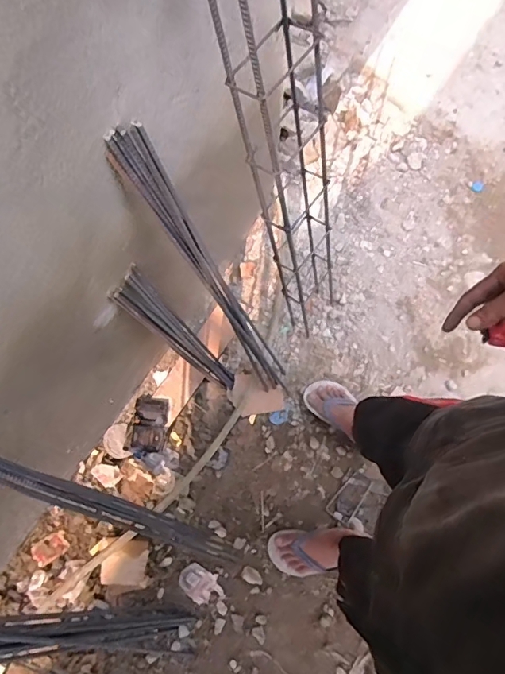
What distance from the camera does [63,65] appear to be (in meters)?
0.495

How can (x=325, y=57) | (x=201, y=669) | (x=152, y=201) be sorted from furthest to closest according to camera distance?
1. (x=325, y=57)
2. (x=201, y=669)
3. (x=152, y=201)

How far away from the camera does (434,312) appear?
4.830ft

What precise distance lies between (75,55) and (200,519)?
1.148 metres

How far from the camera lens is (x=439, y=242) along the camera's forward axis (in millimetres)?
1530

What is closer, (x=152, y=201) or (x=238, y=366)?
(x=152, y=201)

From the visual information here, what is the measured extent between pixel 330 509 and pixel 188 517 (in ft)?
1.308

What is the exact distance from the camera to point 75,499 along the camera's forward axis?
0.656m

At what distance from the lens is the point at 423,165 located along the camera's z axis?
156.8 cm

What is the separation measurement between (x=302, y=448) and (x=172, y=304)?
56.1 cm

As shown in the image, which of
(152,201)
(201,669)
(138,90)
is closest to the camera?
(138,90)

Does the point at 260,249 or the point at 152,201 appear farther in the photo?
the point at 260,249

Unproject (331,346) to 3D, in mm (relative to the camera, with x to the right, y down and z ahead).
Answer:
(238, 30, 1422)

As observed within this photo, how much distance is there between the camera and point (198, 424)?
138.6 cm

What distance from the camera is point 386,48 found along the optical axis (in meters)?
1.634

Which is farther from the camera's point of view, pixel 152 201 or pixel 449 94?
pixel 449 94

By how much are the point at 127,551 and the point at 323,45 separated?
1679 millimetres

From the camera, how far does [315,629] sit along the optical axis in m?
1.245

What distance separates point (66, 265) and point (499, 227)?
140.1 centimetres

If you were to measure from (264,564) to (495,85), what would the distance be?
5.795ft

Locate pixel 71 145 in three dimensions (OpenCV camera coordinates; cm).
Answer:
(-22.1, -23.2, 57.3)

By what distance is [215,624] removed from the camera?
1252mm

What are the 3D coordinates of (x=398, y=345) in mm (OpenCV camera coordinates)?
(446, 25, 1434)
